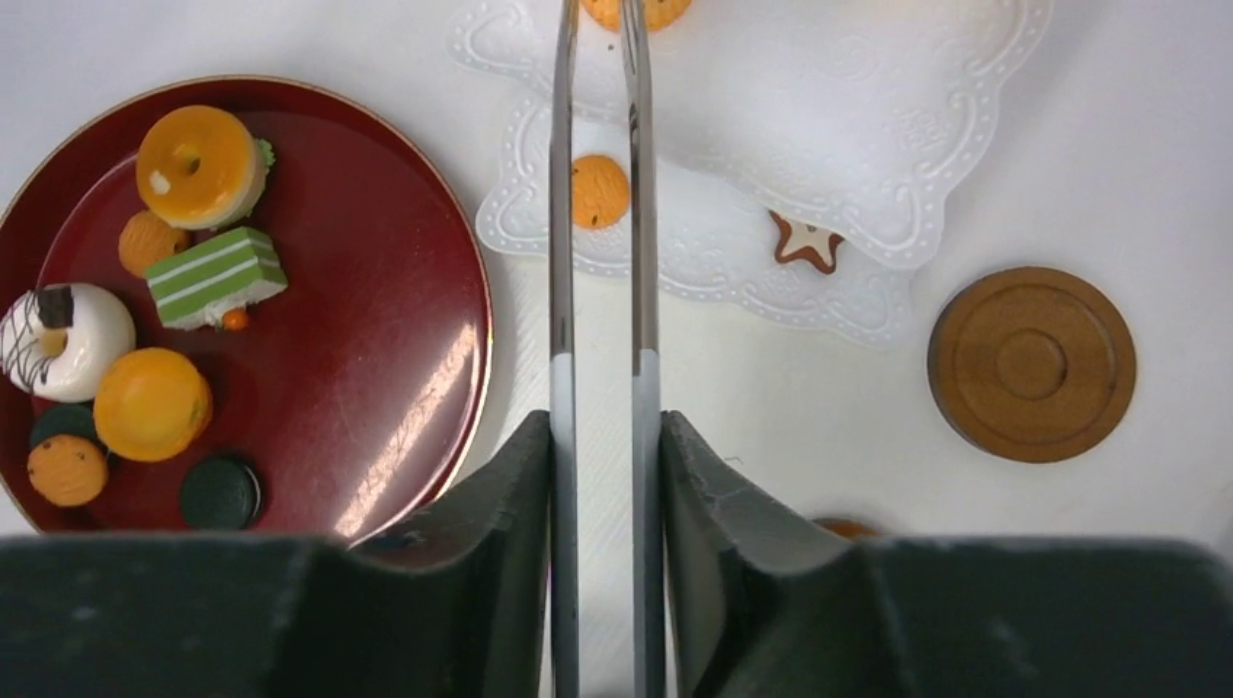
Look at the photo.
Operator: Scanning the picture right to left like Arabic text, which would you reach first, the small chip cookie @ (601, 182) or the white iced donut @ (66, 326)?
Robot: the small chip cookie
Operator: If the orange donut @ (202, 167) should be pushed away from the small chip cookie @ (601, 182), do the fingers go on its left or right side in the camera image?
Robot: right
